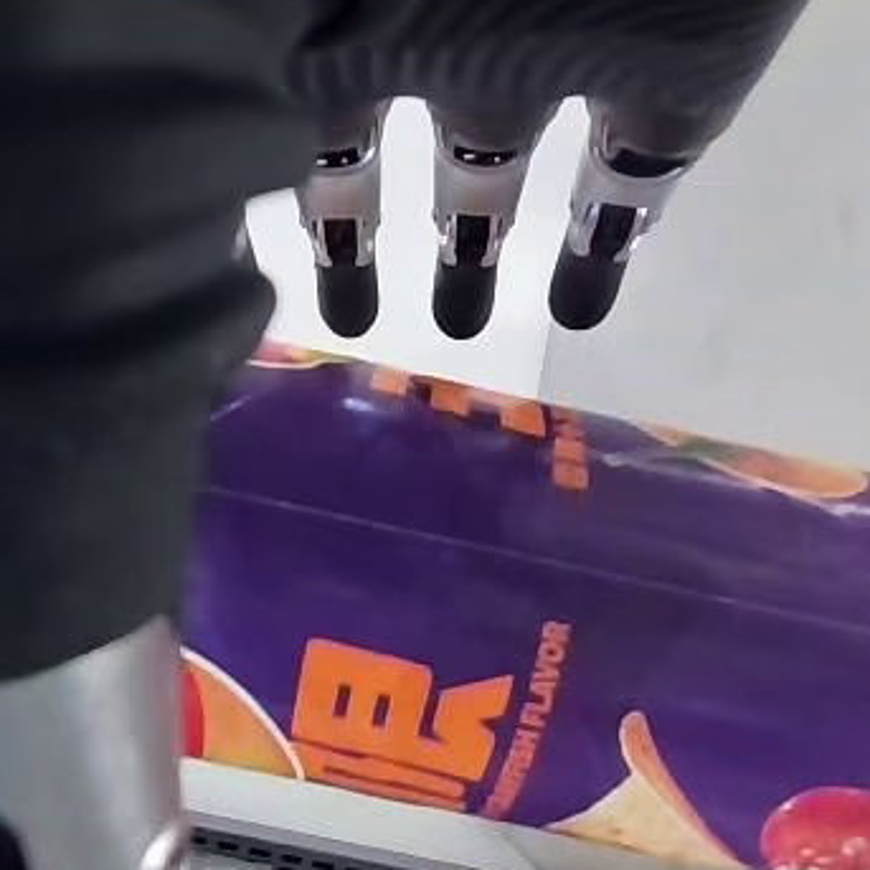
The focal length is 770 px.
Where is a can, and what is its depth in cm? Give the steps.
Location: (703, 653)
Opposite edges: (664, 853), (749, 446)
Apparent span = √((749 − 664)² + (853 − 446)²) = 416 px
Physical span ≈ 5.6 cm
Depth = focal length × physical span ÷ apparent span = 770 × 5.6 ÷ 416 = 10.4 cm
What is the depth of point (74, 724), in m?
0.063
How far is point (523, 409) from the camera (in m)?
0.105
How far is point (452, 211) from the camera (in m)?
0.149
